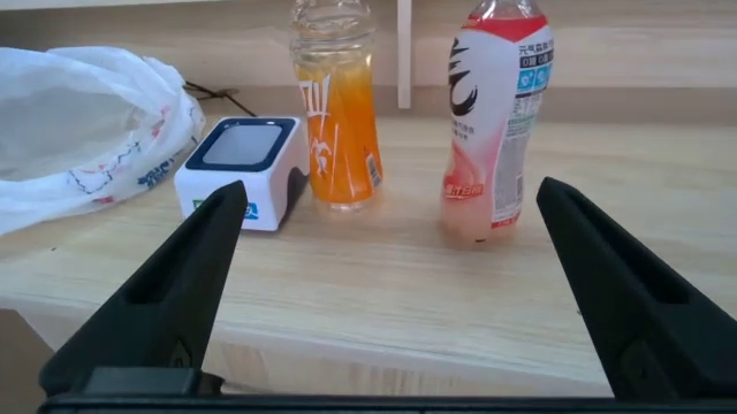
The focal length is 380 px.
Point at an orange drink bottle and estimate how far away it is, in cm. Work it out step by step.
Pixel: (335, 116)
Edge pixels: (305, 106), (373, 103)
Apparent size = sqrt((373 - 305)**2 + (106 - 103)**2) = 68 px
Actual size ~ 5.5 cm
Depth = focal length * actual size / apparent size = 380 * 5.5 / 68 = 30.7 cm
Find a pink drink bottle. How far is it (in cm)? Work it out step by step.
Pixel: (495, 127)
Edge pixels: (451, 118), (534, 122)
Apparent size = sqrt((534 - 451)**2 + (122 - 118)**2) = 83 px
Actual size ~ 5.5 cm
Depth = focal length * actual size / apparent size = 380 * 5.5 / 83 = 25.2 cm
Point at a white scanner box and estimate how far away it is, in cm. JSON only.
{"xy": [243, 171], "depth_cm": 32.8}
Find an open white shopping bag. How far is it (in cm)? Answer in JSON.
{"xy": [86, 127], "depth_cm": 56.8}
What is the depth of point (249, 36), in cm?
66.2
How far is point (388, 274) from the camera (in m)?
0.31
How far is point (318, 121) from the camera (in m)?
0.31
